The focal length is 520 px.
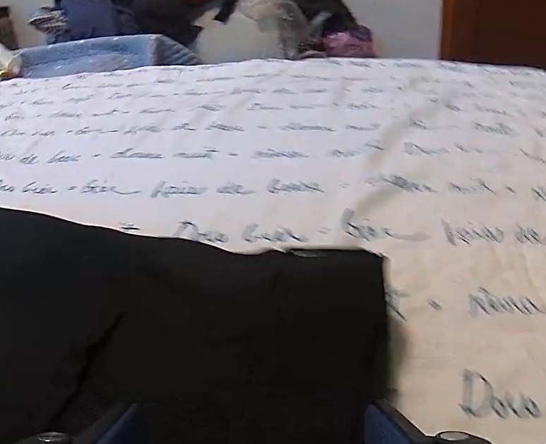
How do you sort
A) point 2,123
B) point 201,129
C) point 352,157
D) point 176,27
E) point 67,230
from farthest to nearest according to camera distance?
point 176,27 > point 2,123 > point 201,129 > point 352,157 > point 67,230

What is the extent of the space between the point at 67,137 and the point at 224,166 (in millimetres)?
195

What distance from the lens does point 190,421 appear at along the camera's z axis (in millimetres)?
157

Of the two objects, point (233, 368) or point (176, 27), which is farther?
point (176, 27)

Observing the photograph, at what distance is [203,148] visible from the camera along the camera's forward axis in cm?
43.0

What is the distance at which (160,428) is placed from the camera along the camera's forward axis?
0.156m

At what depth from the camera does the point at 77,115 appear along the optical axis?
1.817 ft

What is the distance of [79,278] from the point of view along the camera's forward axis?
0.224m

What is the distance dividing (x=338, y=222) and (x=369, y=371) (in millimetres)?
140

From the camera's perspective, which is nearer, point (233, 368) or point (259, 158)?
point (233, 368)

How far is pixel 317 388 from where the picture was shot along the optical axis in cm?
16.6

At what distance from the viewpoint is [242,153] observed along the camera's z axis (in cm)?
41.3

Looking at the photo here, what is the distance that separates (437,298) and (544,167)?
200mm

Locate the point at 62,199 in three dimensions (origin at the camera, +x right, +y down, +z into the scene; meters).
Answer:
(-0.154, -0.019, 0.365)

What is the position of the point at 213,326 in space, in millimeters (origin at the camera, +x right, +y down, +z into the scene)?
(-22, 39, 193)

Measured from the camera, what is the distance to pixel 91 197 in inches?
14.27

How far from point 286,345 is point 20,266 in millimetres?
141

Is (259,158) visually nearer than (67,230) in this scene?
No

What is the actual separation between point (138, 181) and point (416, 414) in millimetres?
273

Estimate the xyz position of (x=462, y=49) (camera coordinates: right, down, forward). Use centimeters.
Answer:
(85.5, -80.0, 219.6)

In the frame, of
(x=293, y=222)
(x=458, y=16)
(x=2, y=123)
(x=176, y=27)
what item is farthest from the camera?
(x=458, y=16)

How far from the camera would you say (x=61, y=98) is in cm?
63.6

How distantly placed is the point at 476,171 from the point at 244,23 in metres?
1.709
